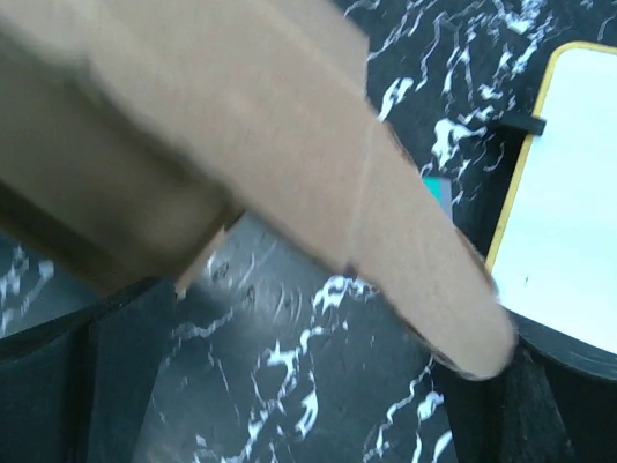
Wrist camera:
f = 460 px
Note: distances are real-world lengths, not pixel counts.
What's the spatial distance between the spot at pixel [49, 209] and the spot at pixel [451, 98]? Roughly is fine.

284 mm

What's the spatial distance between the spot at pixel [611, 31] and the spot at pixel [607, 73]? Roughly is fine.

135 mm

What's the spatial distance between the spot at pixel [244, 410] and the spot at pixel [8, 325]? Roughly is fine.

132 mm

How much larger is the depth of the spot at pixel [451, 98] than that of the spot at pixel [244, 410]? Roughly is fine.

81 mm

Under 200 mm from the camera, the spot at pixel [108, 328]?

yes

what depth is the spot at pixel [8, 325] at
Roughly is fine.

229 mm

